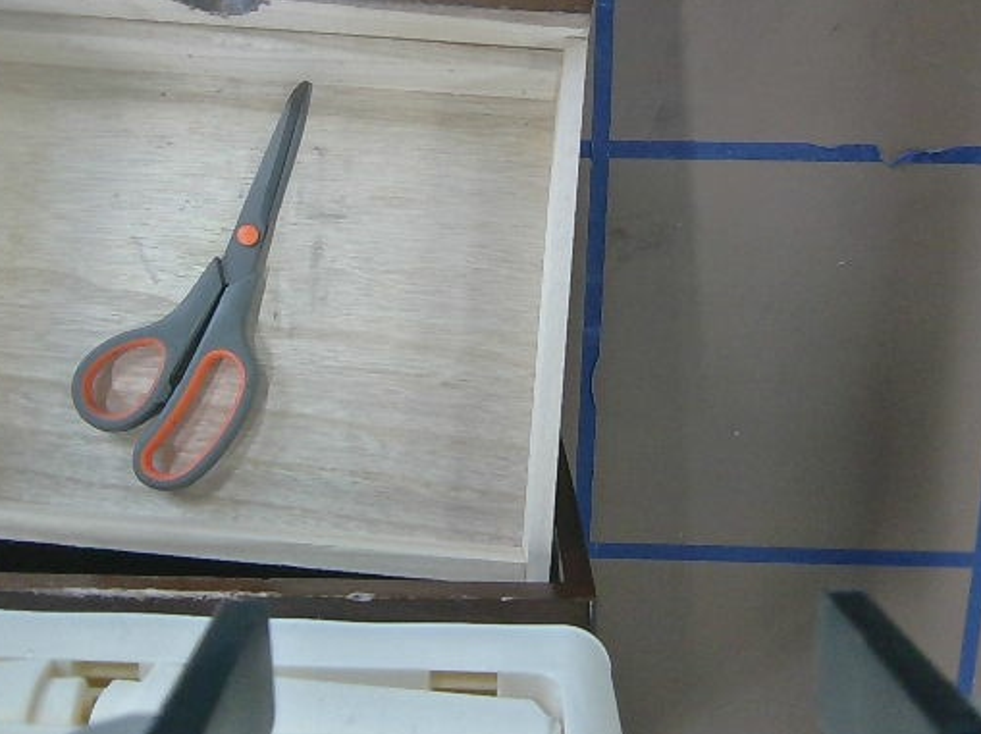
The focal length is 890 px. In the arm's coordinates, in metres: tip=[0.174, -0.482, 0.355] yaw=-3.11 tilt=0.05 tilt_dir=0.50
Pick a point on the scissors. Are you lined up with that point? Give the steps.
Scissors: pixel (178, 372)
Where the gripper would land: (521, 348)
Gap right in the picture ≈ -0.157 m
Gap up in the picture ≈ -0.008 m
Picture right, in the arm's axes = (cos(yaw), sin(yaw)) = (cos(-3.11), sin(-3.11)) = (-1.000, -0.032)
Picture up, in the arm's axes = (-sin(yaw), cos(yaw)) = (0.032, -1.000)
Move = gap right × picture right + gap up × picture up = -0.157 × (-1.000, -0.032) + (-0.008) × (0.032, -1.000) = (0.157, 0.013) m
Target = tip + move = (0.174, -0.482) + (0.157, 0.013) = (0.331, -0.469) m
Distance to move = √(0.157² + 0.013²) = 0.158 m
Lined up (within 0.02 m)? 0.158 ≥ 0.02, so no
